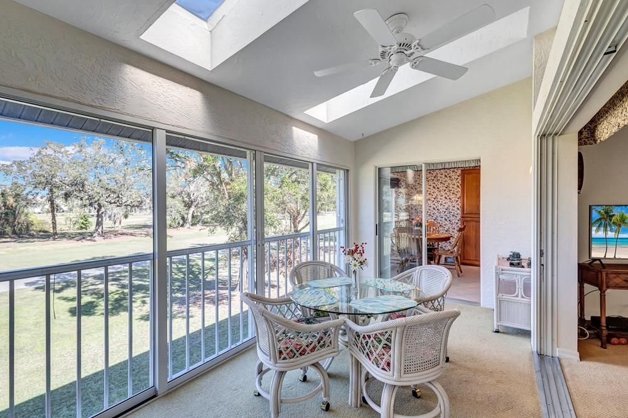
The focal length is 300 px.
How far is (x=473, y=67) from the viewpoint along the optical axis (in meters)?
3.19

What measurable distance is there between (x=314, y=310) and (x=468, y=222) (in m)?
5.79

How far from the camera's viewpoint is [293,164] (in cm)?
384

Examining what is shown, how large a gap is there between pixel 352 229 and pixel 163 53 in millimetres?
3676

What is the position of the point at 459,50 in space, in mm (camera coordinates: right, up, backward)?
(1467, 1600, -3003)

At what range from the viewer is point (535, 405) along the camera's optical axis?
6.76ft

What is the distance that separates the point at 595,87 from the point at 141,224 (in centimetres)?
300

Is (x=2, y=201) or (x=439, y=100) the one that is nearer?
(x=2, y=201)

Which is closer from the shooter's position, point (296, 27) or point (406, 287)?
point (296, 27)

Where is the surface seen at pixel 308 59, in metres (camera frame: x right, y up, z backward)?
(-0.05, 1.22, -2.45)

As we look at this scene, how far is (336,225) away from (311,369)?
250cm

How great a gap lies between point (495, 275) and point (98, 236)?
371 centimetres

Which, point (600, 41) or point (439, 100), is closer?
point (600, 41)

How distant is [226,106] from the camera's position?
2.75 metres

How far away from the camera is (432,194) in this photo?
7.33 metres

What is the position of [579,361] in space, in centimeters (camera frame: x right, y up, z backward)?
(234, -134, -262)

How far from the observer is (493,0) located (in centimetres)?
212

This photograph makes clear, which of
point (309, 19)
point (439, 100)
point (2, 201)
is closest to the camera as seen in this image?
point (2, 201)

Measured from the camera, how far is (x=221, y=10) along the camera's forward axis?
2.24m

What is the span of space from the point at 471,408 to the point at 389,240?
3089mm

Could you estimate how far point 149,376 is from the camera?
7.49 ft

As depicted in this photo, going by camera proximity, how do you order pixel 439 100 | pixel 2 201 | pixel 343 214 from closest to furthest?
1. pixel 2 201
2. pixel 439 100
3. pixel 343 214

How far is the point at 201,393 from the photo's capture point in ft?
7.51
